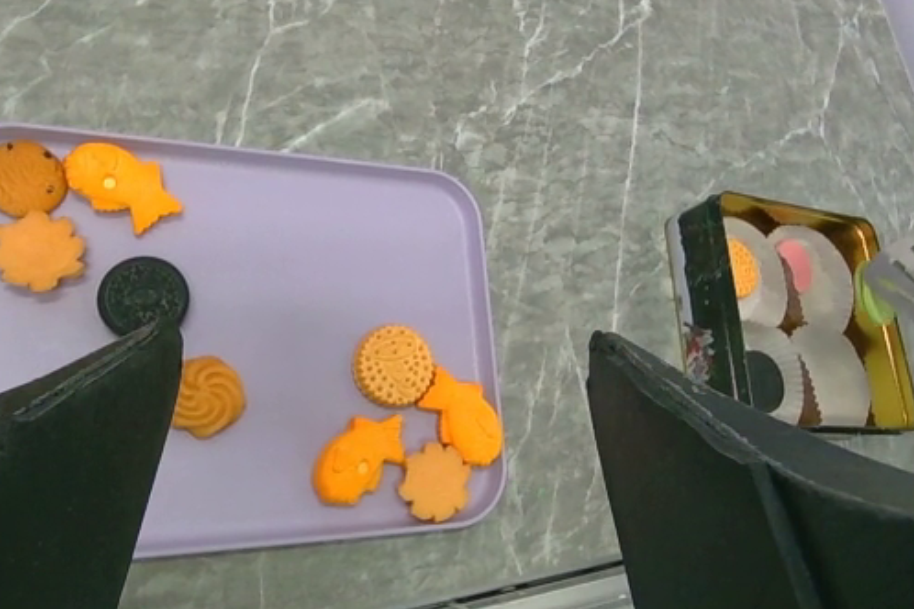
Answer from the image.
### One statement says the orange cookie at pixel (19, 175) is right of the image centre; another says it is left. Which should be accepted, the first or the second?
the second

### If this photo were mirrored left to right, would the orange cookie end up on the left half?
no

